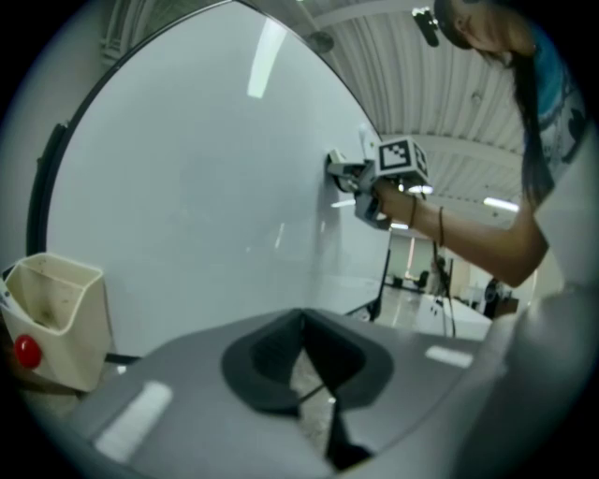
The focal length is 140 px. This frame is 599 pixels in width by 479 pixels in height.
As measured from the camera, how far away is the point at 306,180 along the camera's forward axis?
0.988ft

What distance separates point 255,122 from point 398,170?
25.8 centimetres

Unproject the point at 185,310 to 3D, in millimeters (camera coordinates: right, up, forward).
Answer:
(-177, -110, 167)

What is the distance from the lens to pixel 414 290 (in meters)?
4.193

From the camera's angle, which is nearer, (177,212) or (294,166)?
(177,212)

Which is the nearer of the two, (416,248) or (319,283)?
(319,283)

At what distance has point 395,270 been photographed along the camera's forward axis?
4.683 metres

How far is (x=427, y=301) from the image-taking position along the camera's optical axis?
1.906 meters

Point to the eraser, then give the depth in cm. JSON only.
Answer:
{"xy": [335, 160], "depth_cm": 30.7}

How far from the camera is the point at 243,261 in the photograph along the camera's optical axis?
8.97 inches

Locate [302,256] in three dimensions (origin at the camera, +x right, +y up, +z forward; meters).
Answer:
(0.004, -0.040, 0.316)

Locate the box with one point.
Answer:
[51, 319]

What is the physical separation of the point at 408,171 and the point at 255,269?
0.986ft

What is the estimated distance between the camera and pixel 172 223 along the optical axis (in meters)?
0.152

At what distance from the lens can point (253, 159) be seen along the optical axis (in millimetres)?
218

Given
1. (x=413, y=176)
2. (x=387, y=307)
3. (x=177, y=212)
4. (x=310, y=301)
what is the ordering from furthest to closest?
(x=387, y=307), (x=310, y=301), (x=413, y=176), (x=177, y=212)

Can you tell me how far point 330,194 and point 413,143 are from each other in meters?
0.224

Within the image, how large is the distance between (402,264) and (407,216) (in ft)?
18.986

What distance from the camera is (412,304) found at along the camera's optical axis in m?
3.075
